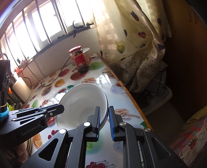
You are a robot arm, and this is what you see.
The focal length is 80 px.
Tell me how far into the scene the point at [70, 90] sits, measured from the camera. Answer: It's about 16.5 cm away.
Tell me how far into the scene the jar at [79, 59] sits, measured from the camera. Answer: It's about 34.9 cm away.
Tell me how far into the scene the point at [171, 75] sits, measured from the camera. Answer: It's about 52.6 cm away.
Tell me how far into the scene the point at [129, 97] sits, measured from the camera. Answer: It's about 22.6 cm away.
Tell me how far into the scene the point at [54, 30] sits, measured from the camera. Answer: It's about 42.6 cm away.
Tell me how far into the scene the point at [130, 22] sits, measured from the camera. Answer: It's about 33.6 cm away.
